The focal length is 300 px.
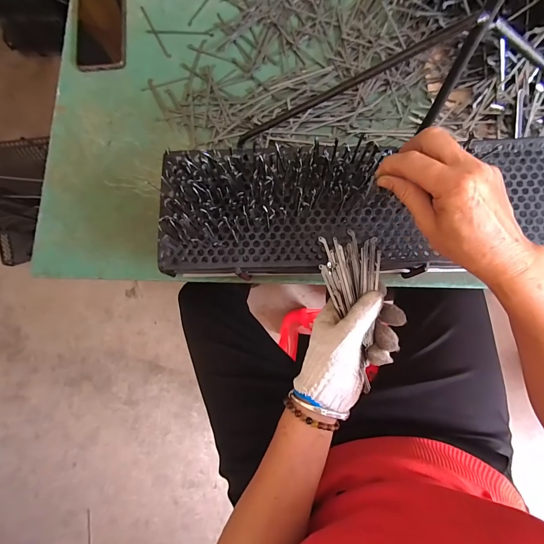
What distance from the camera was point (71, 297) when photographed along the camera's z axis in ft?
3.519

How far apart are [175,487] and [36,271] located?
873 millimetres

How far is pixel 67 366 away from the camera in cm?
109.7

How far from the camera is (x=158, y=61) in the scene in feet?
1.614

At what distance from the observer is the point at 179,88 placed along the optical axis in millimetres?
482

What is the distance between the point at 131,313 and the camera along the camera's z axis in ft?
3.526

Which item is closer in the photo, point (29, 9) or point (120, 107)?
point (120, 107)

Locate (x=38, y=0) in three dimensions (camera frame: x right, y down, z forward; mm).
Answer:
(-760, -889, 1023)

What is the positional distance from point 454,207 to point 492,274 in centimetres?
6.1

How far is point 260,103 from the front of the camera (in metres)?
0.455

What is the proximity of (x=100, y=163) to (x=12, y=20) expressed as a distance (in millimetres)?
1206

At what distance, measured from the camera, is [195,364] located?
1.750 feet

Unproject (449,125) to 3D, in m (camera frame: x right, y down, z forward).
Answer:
(0.261, -0.215, 0.423)

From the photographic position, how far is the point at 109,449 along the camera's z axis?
41.93 inches

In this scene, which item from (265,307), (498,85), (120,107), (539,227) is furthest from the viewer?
(265,307)

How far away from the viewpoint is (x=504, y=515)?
0.783 ft

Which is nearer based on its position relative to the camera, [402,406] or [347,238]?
[347,238]

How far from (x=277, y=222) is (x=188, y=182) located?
0.103m

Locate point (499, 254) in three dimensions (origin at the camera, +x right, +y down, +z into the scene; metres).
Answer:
(0.169, -0.013, 0.215)

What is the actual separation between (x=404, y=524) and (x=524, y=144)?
0.405 metres

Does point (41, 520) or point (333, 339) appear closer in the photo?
point (333, 339)

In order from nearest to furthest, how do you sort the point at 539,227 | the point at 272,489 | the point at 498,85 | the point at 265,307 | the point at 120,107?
1. the point at 272,489
2. the point at 539,227
3. the point at 498,85
4. the point at 120,107
5. the point at 265,307

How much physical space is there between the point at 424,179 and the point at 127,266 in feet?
1.305
